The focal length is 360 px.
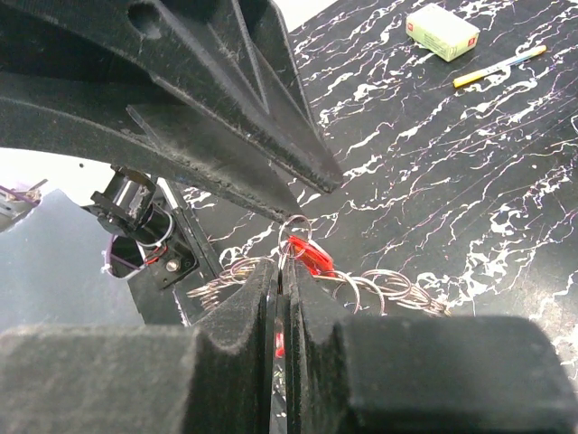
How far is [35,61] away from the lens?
9.6 centimetres

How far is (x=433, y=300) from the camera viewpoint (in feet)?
1.34

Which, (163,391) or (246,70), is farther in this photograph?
(246,70)

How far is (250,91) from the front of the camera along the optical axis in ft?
0.37

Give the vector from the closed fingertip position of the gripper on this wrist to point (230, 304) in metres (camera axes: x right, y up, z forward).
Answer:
(-0.008, -0.005, -0.055)

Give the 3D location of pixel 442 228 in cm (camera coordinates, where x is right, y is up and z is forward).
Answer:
(19.4, -1.0, 45.0)

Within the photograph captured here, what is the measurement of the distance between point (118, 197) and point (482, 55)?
1.941ft

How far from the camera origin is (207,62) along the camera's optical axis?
0.10 m

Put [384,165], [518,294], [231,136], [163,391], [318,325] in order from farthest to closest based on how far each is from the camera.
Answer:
[384,165], [518,294], [231,136], [318,325], [163,391]

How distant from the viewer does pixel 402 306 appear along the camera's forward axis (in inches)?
16.27

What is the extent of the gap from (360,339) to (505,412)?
1.4 cm

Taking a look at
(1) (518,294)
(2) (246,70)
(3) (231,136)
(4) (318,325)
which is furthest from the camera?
(1) (518,294)

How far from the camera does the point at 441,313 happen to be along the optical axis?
1.315ft

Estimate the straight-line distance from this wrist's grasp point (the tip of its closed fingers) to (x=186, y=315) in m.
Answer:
0.39

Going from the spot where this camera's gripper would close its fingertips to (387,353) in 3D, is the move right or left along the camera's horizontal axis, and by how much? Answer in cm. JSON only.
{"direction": "right", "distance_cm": 1.7}

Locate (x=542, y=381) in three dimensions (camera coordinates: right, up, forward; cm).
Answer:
(2.2, -1.4, 3.0)

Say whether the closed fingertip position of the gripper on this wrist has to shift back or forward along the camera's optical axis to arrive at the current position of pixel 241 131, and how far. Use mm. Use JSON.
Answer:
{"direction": "back", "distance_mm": 38}

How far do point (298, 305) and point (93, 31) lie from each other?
0.08 meters

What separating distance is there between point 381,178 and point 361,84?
0.20 meters

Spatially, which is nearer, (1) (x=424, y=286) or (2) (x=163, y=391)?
(2) (x=163, y=391)

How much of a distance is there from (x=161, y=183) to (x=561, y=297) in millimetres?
592

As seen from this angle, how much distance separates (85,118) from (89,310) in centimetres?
53.3

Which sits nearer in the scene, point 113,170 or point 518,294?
point 518,294

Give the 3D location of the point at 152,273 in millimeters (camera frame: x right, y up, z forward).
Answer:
(-210, -81, 540)

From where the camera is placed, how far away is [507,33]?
22.65 inches

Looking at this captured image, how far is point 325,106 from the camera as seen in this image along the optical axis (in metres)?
0.61

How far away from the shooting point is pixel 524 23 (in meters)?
0.58
